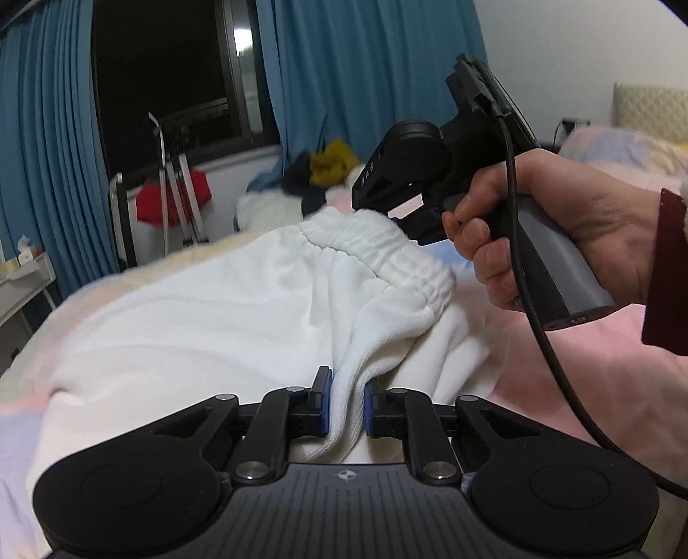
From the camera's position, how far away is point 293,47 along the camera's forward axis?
1.340 metres

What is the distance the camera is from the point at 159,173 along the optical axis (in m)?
1.253

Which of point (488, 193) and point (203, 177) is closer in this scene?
point (488, 193)

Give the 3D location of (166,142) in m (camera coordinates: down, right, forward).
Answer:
(-0.751, -0.875, 1.210)

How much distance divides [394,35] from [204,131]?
129.0 centimetres

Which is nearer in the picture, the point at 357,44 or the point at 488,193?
the point at 488,193

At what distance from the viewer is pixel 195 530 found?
0.044 m

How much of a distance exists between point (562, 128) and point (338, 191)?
1409mm

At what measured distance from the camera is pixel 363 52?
145.2cm

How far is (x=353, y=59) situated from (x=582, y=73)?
132.2cm

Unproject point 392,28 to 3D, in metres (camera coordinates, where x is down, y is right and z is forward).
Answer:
(-1.639, 0.239, 1.416)

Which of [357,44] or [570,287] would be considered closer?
[570,287]

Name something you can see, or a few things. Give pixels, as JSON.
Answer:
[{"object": "bed", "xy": [572, 357]}, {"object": "dark window", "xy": [164, 73]}, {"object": "white pants", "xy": [224, 318]}, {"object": "elastic waistband", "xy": [387, 258]}]

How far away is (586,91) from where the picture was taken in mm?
1135

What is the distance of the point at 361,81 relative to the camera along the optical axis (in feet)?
5.072

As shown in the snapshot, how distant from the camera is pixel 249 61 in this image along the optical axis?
59.98 inches

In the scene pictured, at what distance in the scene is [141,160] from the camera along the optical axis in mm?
1547

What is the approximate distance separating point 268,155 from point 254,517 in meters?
1.874
